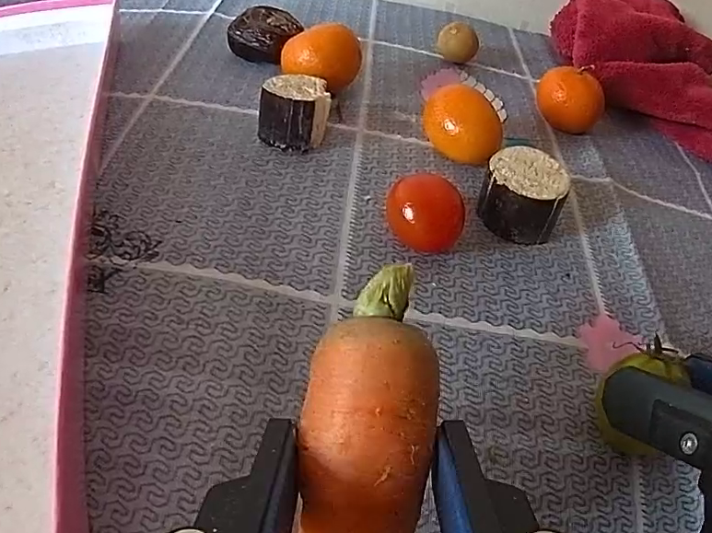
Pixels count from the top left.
Distance to the camera of the pink tray at (78, 235), compared with the dark fruit at (262, 32): closer.
direction to move the pink tray at (78, 235) to reach the red tomato at (426, 212), left or right: right
In the photo, the pink tray at (78, 235) appears, relative to the orange carrot, more to the left.
Shifting the dark fruit at (262, 32) onto where the red tomato at (426, 212) is means going, along the camera's axes, 74 mm to the right, 106 mm down and 72 mm back.
